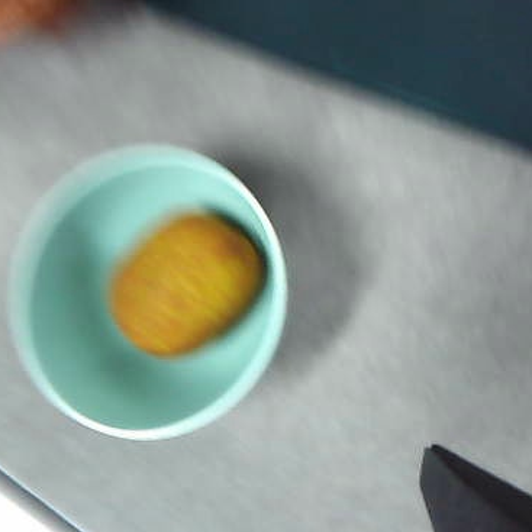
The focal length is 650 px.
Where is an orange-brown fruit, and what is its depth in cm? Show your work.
Position in the image: (186, 284)
Edges: (127, 335), (242, 232)
Size in the image = sqrt((242 - 127)^2 + (335 - 232)^2) = 154 px
True size: about 6.8 cm
Distance = focal length * true size / size in the image = 650 * 6.8 / 154 = 28.7 cm
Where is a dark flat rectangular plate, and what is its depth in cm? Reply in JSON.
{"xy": [403, 38], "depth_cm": 29.1}
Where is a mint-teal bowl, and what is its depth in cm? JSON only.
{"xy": [63, 328], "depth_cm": 30.5}
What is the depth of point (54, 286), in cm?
30.5
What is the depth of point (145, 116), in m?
0.336
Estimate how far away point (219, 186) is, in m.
0.275
